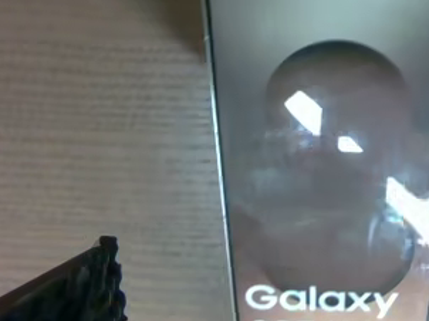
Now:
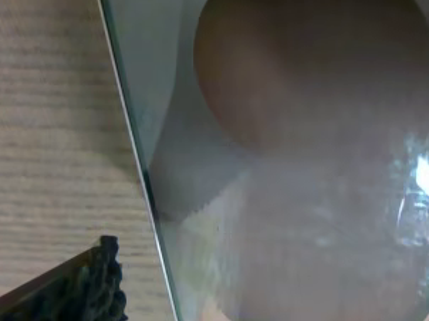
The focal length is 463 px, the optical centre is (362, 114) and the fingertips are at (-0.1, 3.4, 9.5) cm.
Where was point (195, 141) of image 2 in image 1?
[257, 155]
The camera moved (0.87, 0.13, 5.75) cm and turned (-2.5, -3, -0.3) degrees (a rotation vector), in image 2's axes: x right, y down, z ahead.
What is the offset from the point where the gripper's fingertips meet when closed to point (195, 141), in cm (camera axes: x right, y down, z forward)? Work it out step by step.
Same point in image 1: (257, 155)
Lens distortion: small
With the camera's turn undone = (257, 155) rotated by (2.5, 3, 0.3) degrees = (282, 134)
Shift in x = 282 - 195 = 87 px
Pixels from centre = 282 - 362 = -80 px
Depth = (focal length * move right - pixels from centre * move ahead) / shift = (463 * 0.87 - (-80) * 5.75) / 87 = (402.81 - (-460)) / 87 = 862.81 / 87 = 9.9 cm
Right of the camera = (x - centre x) * depth / focal length = (195 - 362) * 9.9 / 463 = -3.6 cm
Down from the camera = (y - centre y) * depth / focal length = (141 - 114) * 9.9 / 463 = 0.6 cm
Offset = (right, down, depth) - fingertips = (-3.6, 0.6, 9.9) - (-0.1, 3.4, 9.5) = (-3.5, -2.8, 0.4) cm
Between the fingers? no
